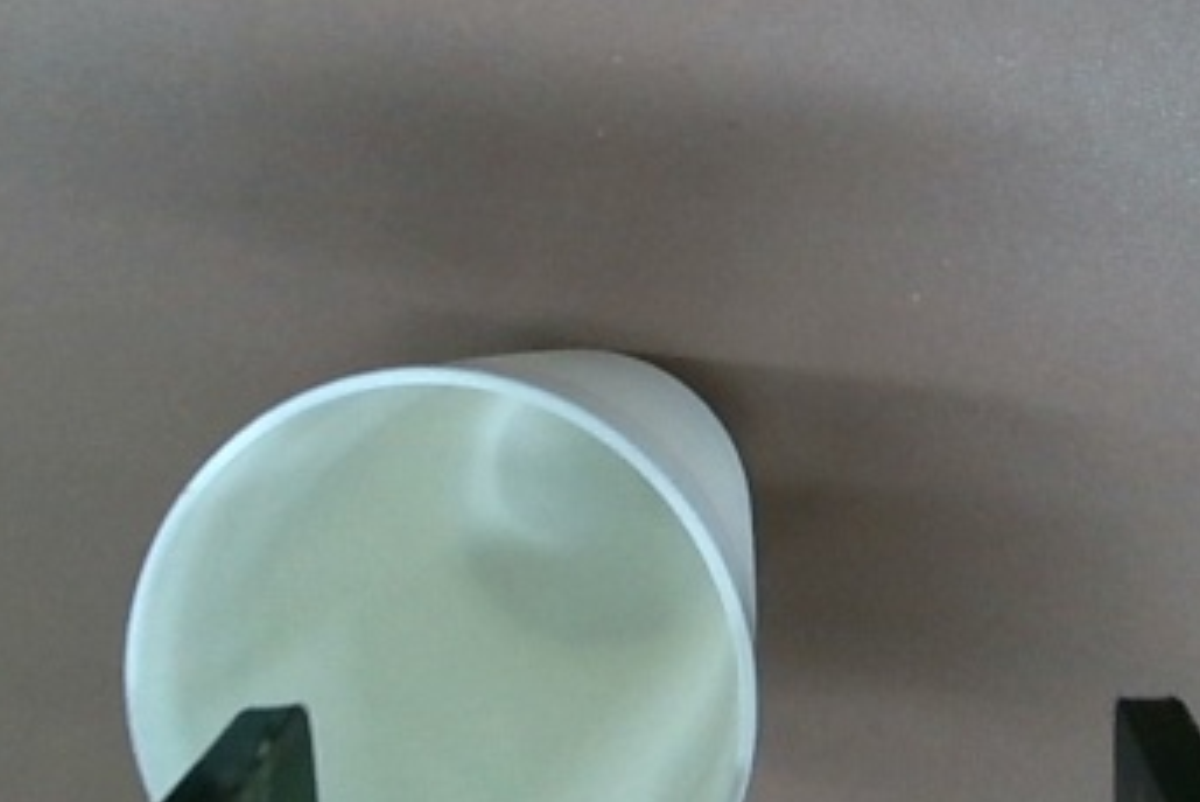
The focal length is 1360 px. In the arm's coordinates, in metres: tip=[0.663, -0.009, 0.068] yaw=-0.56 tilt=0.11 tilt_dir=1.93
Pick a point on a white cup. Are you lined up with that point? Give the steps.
White cup: at (488, 562)
Going straight down, the gripper lands at: (716, 712)
Error right in the image ≈ -0.049 m
Error up in the image ≈ -0.001 m
Image right, in the arm's axes = (cos(yaw), sin(yaw)) = (cos(-0.56), sin(-0.56)) = (0.847, -0.531)
Image up, in the arm's axes = (-sin(yaw), cos(yaw)) = (0.531, 0.847)
Move = error right × image right + error up × image up = -0.049 × (0.847, -0.531) + (-0.001) × (0.531, 0.847) = (-0.042, 0.025) m
New position = tip + move = (0.663, -0.009) + (-0.042, 0.025) = (0.621, 0.016) m
Distance to move = √((-0.042)² + 0.025²) = 0.049 m
Lined up (within 0.02 m)? 0.049 ≥ 0.02, so no
